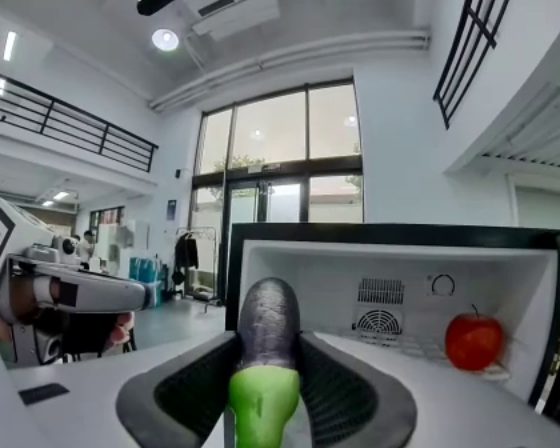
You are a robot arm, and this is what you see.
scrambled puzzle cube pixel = not visible
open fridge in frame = 1
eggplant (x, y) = (x=266, y=339)
